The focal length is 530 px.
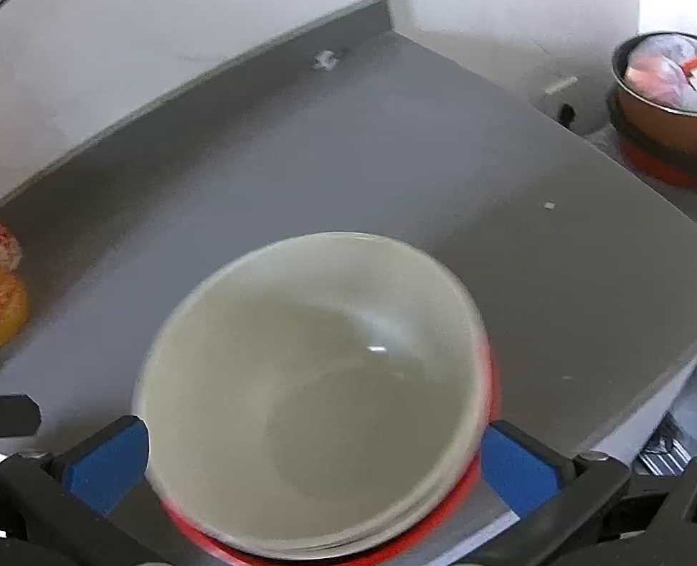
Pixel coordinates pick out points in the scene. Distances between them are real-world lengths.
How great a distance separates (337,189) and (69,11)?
0.33 meters

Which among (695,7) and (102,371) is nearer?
(102,371)

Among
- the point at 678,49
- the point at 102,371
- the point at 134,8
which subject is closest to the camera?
the point at 102,371

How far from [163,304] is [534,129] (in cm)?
34.8

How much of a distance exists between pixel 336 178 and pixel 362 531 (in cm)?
33.1

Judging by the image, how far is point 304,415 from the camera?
27.2 centimetres

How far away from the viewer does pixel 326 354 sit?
28.1 cm

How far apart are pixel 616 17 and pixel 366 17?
21.05 inches

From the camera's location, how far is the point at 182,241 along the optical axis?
0.45 meters

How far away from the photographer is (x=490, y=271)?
13.89 inches

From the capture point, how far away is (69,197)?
21.19 inches

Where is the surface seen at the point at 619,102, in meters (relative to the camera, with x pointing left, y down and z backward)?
(-0.406, -0.269, -0.686)

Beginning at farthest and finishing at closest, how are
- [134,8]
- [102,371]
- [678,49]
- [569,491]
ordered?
[678,49]
[134,8]
[102,371]
[569,491]

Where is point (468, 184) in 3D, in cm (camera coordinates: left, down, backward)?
(-9.6, -7.9, -41.0)

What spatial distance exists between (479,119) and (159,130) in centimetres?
34.2

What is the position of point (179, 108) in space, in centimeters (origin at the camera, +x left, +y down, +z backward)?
(18.5, -19.5, -54.4)

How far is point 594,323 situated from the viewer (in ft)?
1.01

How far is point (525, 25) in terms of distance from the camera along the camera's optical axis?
712 millimetres

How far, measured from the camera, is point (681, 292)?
30.2 centimetres

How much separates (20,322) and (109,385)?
5.96 inches

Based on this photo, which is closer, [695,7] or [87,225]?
[87,225]

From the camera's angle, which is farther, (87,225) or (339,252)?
(87,225)

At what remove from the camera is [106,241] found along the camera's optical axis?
48.4 cm
